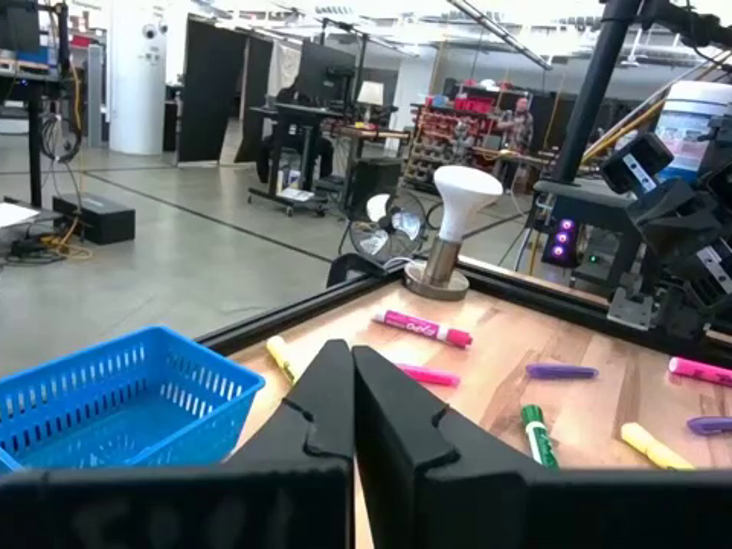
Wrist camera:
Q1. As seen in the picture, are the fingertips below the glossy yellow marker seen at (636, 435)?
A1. no

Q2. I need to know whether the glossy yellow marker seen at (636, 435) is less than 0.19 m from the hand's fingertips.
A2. no

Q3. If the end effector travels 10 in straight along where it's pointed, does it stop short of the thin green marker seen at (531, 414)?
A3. no

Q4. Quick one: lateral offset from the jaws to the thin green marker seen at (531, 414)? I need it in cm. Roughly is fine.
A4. right: 14 cm

